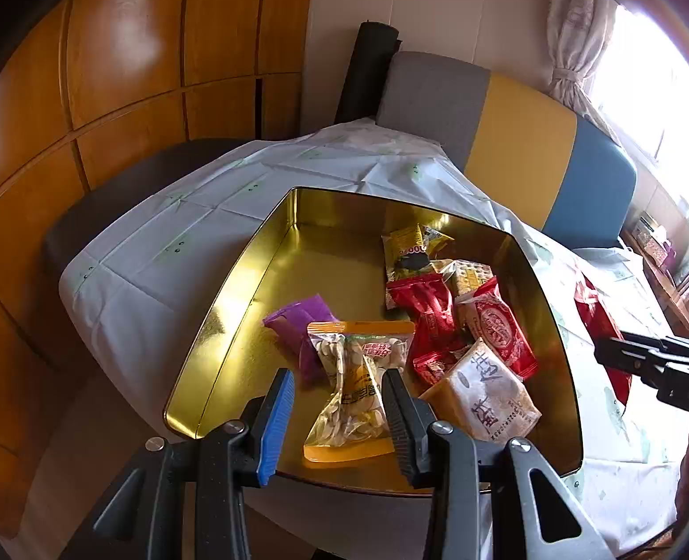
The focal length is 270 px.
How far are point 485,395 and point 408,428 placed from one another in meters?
0.099

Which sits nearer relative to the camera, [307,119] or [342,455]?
[342,455]

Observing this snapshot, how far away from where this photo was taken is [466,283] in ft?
0.796

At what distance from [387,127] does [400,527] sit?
1.084m

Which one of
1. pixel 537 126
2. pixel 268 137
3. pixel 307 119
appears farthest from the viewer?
pixel 307 119

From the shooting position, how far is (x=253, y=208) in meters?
0.347

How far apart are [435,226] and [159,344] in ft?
1.005

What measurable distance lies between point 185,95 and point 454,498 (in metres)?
0.989

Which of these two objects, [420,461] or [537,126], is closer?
[420,461]

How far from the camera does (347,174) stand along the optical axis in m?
0.438

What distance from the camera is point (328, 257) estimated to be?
0.932 feet

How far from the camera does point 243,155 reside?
1.613 ft

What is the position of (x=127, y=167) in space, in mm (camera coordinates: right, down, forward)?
(-592, -329, 523)

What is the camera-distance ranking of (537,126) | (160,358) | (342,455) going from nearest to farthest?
1. (342,455)
2. (160,358)
3. (537,126)

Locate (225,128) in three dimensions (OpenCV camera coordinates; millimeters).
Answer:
(-439, -579, 837)

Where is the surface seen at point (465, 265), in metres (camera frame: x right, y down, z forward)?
(0.126, -0.017, 0.264)

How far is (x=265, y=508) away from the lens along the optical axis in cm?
12.0

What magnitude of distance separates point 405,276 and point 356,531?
205mm

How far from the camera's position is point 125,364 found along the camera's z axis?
0.564 ft

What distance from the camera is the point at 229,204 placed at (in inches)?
13.91

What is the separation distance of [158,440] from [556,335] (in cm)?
27.1

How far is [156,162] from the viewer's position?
50.6 centimetres

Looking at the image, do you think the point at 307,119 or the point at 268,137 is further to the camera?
the point at 307,119
